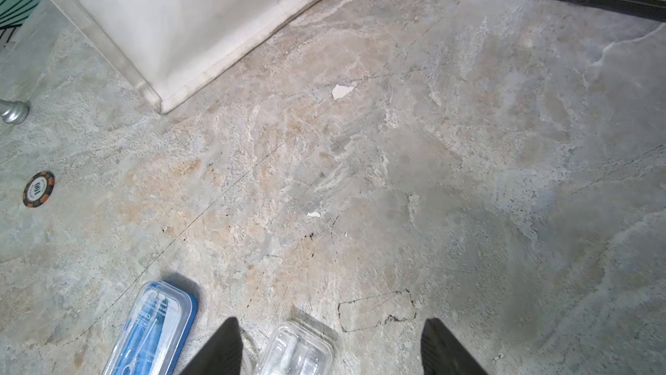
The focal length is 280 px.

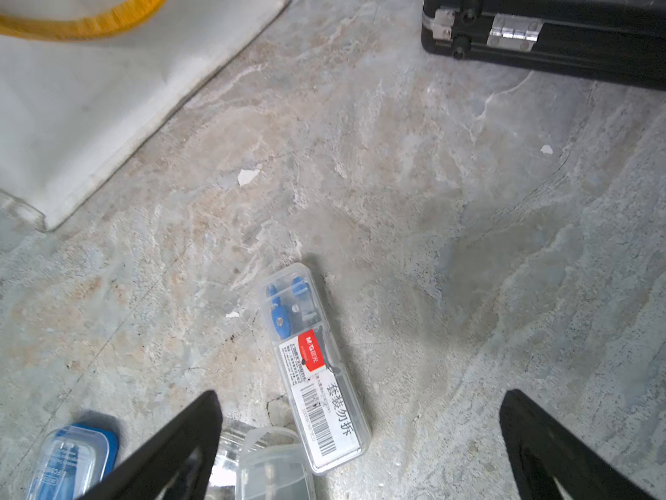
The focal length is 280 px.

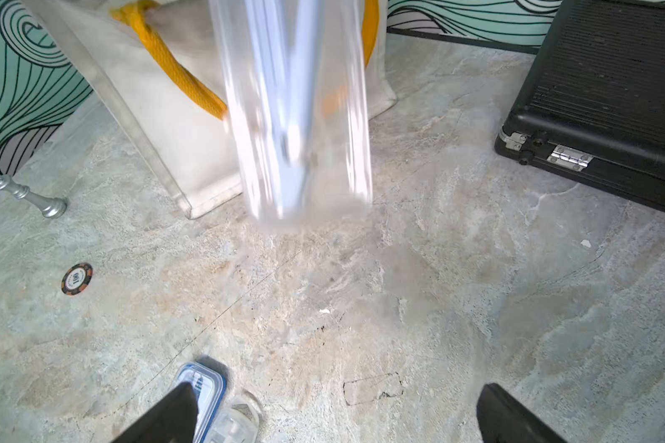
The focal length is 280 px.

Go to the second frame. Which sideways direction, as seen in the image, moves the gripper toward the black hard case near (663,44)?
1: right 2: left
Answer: 1
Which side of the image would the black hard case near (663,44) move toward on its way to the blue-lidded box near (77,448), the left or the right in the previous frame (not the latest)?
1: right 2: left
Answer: 2
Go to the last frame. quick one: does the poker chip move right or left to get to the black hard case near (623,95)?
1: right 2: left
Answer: 1
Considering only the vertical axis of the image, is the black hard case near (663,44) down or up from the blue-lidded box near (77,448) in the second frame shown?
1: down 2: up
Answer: 2
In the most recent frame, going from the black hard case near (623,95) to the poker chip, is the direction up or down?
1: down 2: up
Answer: 1
